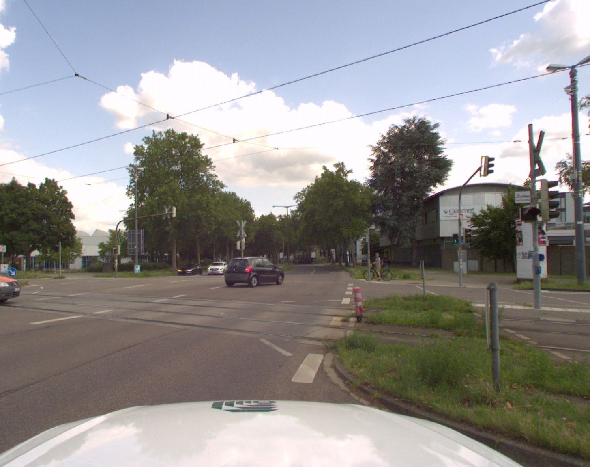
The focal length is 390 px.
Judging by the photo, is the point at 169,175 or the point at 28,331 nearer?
the point at 28,331

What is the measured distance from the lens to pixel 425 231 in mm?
54250

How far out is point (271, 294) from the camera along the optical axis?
16347mm

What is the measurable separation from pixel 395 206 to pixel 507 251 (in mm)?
14577

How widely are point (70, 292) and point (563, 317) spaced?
62.8 ft

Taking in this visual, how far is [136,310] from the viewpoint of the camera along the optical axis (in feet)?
37.0

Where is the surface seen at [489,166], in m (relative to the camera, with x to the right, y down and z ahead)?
(8.26, -2.85, 18.81)

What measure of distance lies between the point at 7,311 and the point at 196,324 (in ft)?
21.5

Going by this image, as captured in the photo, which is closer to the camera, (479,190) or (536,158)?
(536,158)

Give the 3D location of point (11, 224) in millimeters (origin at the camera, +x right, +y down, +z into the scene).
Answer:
(-36467, -1187, 45747)

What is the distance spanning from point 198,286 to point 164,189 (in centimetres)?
2630

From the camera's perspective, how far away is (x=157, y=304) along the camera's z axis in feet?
42.6

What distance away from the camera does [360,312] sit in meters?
11.1

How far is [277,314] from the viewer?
1072 centimetres

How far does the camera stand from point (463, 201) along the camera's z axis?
4792 centimetres

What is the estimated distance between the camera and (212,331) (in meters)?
7.92

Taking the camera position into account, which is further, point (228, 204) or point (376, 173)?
point (228, 204)

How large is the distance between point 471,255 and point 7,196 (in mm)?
53653

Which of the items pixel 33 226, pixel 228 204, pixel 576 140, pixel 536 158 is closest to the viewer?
pixel 536 158

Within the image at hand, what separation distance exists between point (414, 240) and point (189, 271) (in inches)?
1090

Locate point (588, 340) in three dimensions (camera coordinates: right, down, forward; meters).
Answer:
(5.06, 1.88, 7.69)

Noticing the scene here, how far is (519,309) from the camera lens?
38.9 feet

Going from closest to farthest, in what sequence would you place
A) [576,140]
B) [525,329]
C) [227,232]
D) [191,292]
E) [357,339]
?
[357,339], [525,329], [191,292], [576,140], [227,232]
